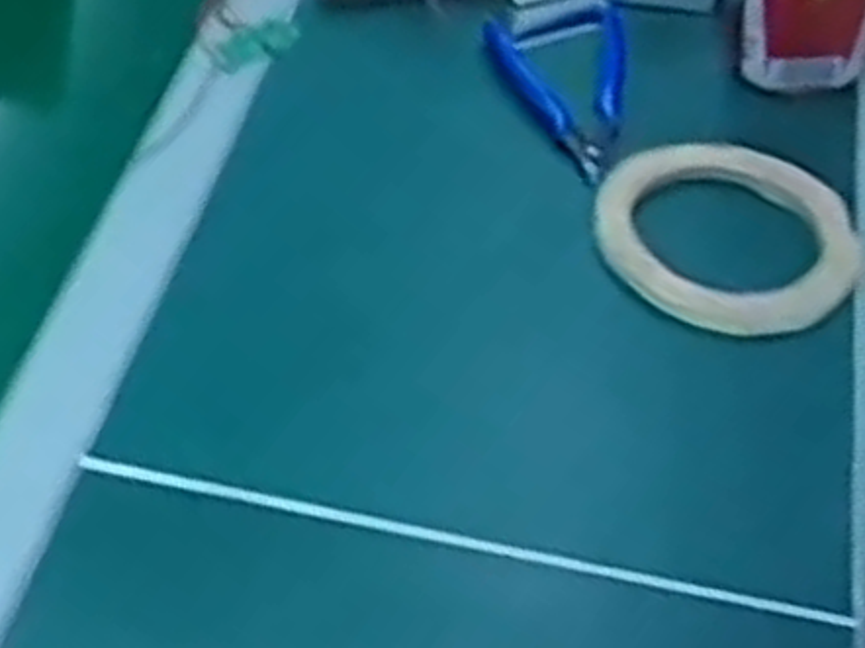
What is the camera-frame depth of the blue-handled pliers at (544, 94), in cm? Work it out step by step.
Edge pixels: (591, 0), (590, 184)
Physical span across the line of sight ≈ 9.4 cm
Apparent span = √((591 − 590)² + (184 − 0)²) = 184 px
Focal length ≈ 1400 px
Depth = focal length × physical span ÷ apparent span = 1400 × 9.4 ÷ 184 = 71.5 cm
